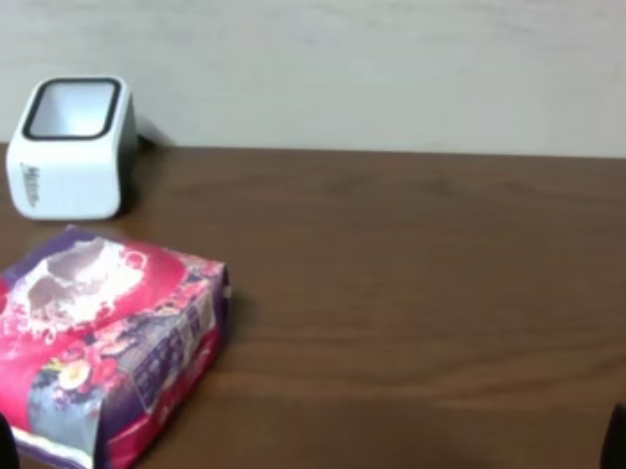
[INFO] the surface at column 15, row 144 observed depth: 45.1 cm.
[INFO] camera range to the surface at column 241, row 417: 30.2 cm.
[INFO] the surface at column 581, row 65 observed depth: 56.9 cm.
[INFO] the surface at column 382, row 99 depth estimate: 58.8 cm.
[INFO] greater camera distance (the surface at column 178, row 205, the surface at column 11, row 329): The surface at column 178, row 205.
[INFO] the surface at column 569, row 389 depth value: 32.4 cm.
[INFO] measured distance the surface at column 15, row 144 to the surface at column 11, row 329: 23.5 cm.
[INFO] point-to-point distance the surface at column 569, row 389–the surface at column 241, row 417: 18.1 cm.
